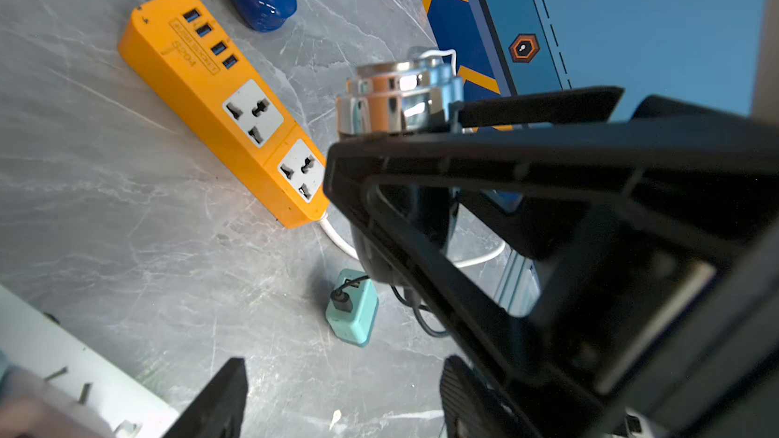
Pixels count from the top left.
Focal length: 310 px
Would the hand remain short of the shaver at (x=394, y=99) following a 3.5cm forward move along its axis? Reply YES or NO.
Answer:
NO
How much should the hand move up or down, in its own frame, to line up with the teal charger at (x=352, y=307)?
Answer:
down: 9.4cm
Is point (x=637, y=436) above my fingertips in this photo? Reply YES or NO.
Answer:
NO
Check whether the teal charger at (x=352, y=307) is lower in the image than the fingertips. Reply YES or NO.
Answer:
NO
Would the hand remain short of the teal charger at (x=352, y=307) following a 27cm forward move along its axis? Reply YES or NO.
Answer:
NO
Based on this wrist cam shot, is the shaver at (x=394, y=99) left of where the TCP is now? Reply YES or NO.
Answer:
NO
